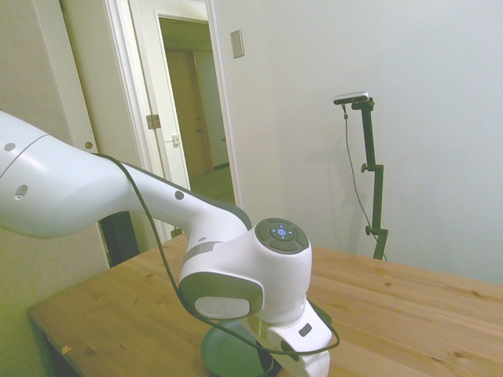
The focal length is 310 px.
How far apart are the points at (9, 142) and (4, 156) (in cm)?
1.6
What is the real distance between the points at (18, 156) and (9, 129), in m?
0.031
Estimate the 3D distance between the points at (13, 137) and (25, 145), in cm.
1.2
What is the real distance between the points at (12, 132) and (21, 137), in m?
0.009
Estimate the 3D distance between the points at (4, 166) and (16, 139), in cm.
3.0
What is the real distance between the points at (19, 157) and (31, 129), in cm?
3.6
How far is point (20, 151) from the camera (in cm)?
30.1
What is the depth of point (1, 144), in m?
0.295
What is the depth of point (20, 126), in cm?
31.6
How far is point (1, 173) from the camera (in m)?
0.291
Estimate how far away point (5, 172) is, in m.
0.294
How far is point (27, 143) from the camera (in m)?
0.309
